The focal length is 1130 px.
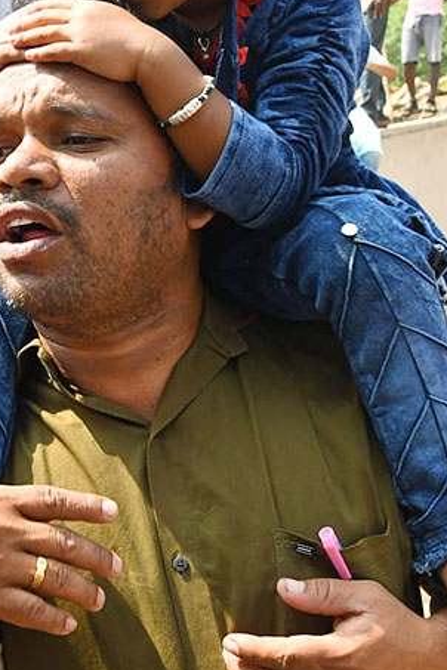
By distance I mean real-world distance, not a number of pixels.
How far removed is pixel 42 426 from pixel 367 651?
1.96ft

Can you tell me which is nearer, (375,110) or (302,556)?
(302,556)

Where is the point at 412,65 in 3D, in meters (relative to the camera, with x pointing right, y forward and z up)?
(2.50, 15.29, 3.57)

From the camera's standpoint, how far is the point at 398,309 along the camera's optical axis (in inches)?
67.1

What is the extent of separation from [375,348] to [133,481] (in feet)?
1.36

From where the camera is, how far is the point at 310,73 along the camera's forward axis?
1808mm

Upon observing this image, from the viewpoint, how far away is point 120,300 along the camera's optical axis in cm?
163

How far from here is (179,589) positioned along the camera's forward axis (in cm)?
165

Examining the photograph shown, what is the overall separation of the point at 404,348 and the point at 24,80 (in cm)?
68

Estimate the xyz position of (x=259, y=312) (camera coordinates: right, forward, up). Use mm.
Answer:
(60, 1895, 37)

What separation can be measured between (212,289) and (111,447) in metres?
0.34

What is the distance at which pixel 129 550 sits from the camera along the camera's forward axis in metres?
1.65

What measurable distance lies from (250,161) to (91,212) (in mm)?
240

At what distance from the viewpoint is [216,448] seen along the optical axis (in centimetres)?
172

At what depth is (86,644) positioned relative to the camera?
5.33 feet

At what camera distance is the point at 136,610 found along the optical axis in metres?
1.63

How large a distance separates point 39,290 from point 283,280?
390 millimetres

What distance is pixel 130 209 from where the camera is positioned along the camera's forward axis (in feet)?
5.25

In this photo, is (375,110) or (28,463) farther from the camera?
(375,110)

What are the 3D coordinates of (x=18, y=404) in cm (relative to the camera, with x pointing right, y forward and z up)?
(-33, 179, -11)

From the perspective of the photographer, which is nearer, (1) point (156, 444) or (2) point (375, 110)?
(1) point (156, 444)
